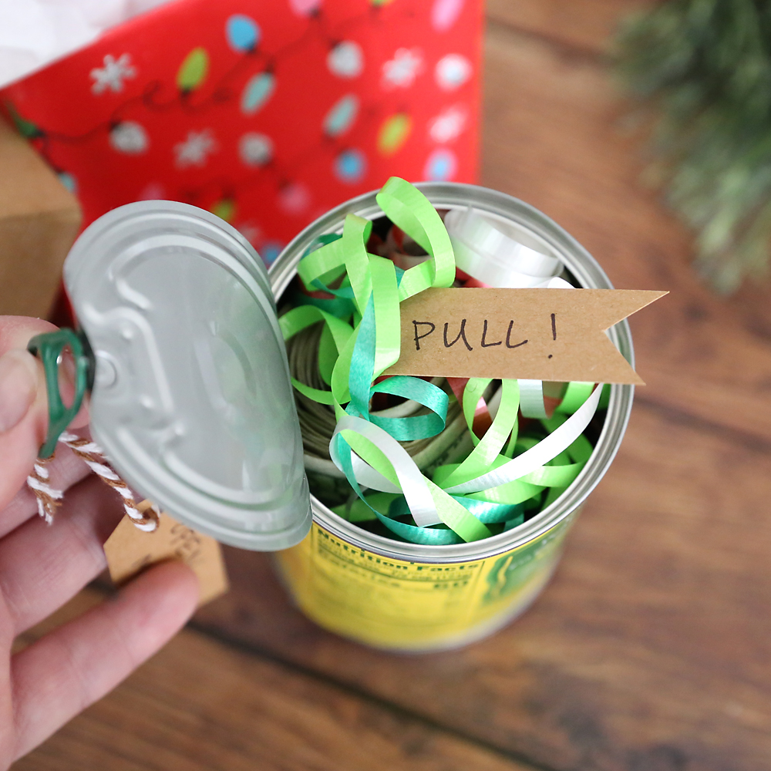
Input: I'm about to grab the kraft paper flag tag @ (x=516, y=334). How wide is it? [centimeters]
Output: 2.0 centimeters.
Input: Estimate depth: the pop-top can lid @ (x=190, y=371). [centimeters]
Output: 24.2 centimeters.
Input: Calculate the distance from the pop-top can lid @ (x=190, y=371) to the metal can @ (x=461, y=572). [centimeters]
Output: 8.1 centimeters.
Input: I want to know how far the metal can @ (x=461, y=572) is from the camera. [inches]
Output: 10.6 inches.
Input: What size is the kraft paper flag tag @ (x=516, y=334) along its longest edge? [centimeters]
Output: 6.1 centimeters.
